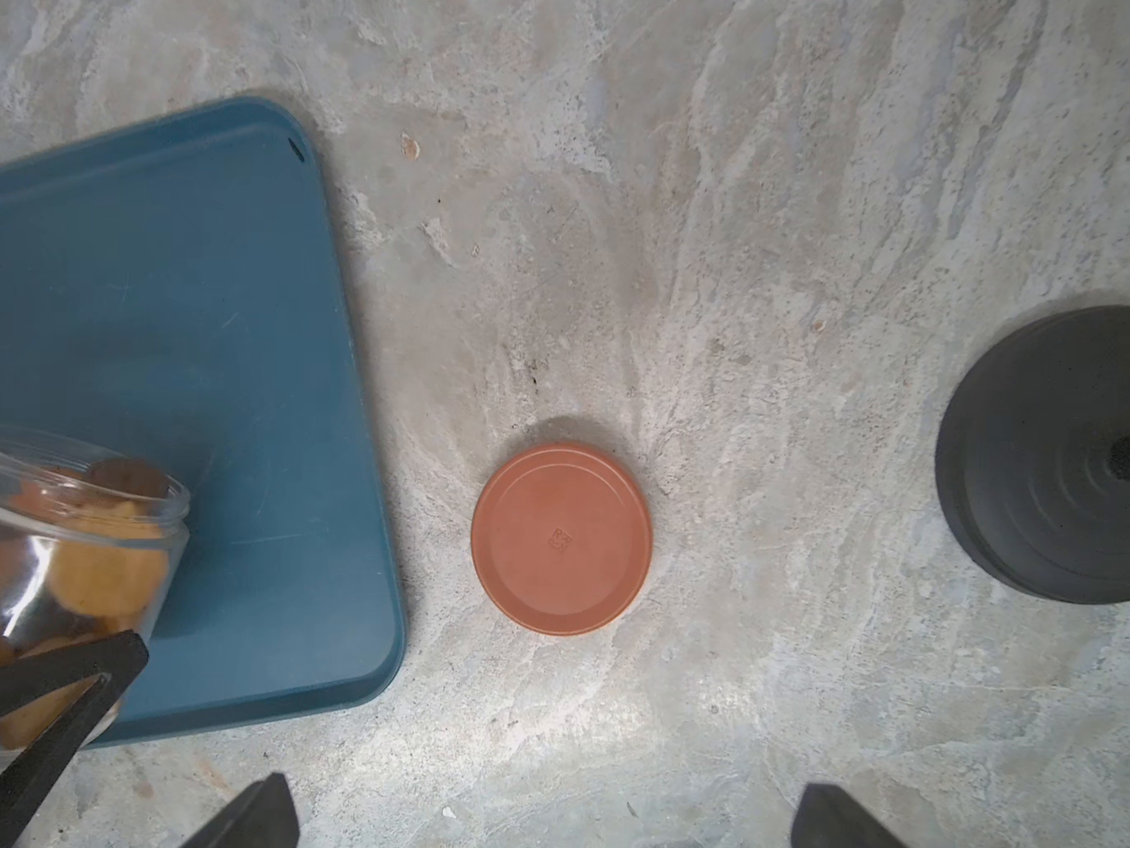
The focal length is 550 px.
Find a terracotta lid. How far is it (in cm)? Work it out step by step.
Pixel: (562, 529)
Endpoints: (471, 539), (651, 539)
Apparent size = 651 - 471 = 180 px
Physical size ≈ 8.1 cm
Distance = focal length × physical size / apparent size = 550 × 8.1 / 180 = 24.8 cm
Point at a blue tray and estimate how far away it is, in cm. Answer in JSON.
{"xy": [103, 292], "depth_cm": 27.7}
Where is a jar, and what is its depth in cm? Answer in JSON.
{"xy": [43, 539], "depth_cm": 20.3}
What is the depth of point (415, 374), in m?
0.267
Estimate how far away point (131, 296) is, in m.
0.276
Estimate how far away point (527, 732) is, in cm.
27.4
